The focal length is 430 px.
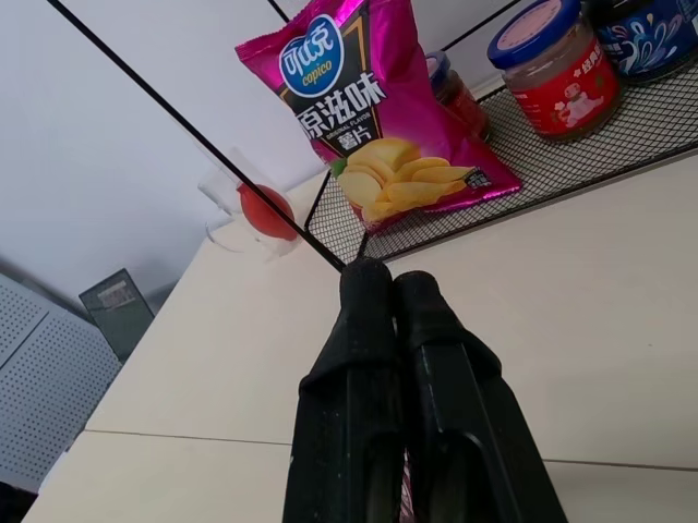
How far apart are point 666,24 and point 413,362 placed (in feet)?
0.996

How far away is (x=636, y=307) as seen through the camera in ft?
0.653

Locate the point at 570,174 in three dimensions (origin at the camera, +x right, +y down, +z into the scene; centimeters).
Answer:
(14.7, -5.6, 27.5)

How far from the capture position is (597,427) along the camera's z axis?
0.583 feet

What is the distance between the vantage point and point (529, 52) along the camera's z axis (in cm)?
26.4

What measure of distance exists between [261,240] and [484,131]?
28.0cm

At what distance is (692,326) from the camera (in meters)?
0.179

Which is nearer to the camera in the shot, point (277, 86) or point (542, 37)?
point (542, 37)

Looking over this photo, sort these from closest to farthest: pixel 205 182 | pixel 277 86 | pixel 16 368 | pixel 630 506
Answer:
pixel 630 506 < pixel 277 86 < pixel 205 182 < pixel 16 368

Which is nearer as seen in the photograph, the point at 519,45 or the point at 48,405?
the point at 519,45

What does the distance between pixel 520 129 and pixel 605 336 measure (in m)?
0.212

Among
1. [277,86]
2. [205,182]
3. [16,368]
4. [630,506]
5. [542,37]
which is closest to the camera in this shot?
[630,506]

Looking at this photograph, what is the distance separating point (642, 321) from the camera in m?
0.193

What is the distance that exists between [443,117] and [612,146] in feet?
0.354

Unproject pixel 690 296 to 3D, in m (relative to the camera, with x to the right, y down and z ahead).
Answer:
(0.152, 0.015, 0.186)

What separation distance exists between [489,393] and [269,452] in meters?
0.278

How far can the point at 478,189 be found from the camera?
1.016 ft

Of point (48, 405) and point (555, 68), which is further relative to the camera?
point (48, 405)

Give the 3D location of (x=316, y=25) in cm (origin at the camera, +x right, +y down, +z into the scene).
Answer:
(-1.8, -15.6, 28.1)

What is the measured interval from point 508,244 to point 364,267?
21.2 centimetres

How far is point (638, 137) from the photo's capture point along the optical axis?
0.849 feet

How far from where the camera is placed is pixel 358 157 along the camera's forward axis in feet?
1.011

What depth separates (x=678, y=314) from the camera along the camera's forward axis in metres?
0.185
